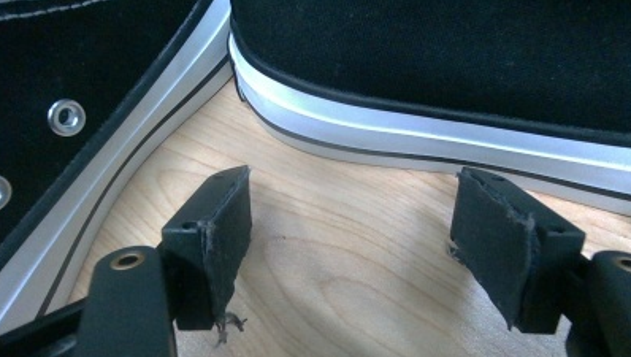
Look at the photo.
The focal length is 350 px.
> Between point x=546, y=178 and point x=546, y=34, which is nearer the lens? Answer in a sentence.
Of point x=546, y=34 and point x=546, y=178, the lower depth value goes to point x=546, y=34.
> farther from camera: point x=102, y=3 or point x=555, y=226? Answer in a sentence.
When point x=102, y=3 and point x=555, y=226 are compared by camera distance, the farther is point x=102, y=3.
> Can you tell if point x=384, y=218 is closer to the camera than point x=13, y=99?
no
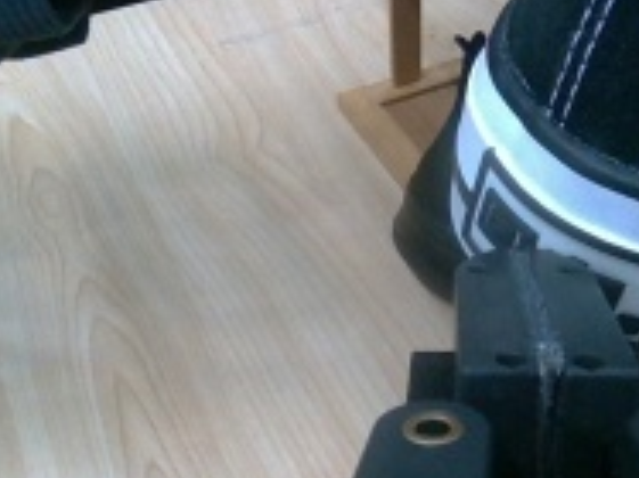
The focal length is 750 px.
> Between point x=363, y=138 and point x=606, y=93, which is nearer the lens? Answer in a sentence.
Of point x=606, y=93 and point x=363, y=138, the lower depth value goes to point x=606, y=93.
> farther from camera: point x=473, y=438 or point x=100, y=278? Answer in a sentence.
When point x=473, y=438 and point x=100, y=278 are compared by camera distance, the farther is point x=100, y=278.
